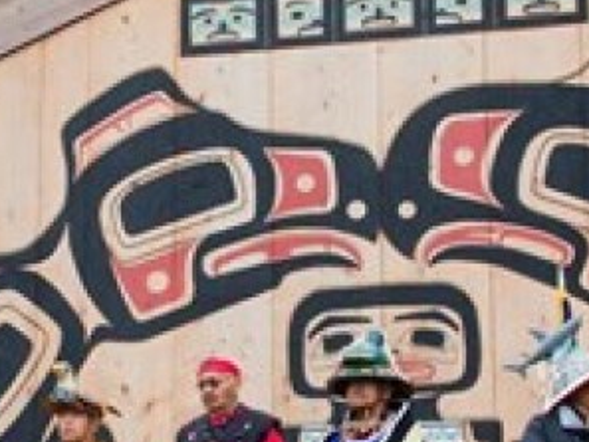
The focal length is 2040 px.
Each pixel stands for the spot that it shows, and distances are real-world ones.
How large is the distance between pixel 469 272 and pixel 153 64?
225 centimetres

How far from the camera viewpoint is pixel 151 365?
11.3 metres

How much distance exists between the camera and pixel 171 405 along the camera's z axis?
11.2m

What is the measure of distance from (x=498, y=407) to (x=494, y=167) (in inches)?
52.4

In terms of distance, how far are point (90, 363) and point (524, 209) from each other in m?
2.54

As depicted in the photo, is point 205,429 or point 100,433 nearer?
point 205,429

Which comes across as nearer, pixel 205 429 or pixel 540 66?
pixel 205 429

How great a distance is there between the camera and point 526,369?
32.6 ft

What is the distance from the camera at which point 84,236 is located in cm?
1165

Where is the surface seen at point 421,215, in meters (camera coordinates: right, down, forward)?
(0.69, -0.03, 11.24)

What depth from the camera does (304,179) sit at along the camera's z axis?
1146 centimetres

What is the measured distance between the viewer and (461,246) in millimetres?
11149

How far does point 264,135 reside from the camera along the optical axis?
11587 mm

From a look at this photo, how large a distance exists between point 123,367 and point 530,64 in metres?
2.80

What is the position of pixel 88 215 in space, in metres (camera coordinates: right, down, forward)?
(-1.18, -0.04, 11.67)

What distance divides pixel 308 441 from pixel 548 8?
273 cm

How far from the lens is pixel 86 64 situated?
11943 millimetres

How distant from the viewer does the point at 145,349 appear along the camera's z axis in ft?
37.2

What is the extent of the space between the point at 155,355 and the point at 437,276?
1610 mm

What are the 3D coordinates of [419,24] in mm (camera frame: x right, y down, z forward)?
(696, -1102, 11601)
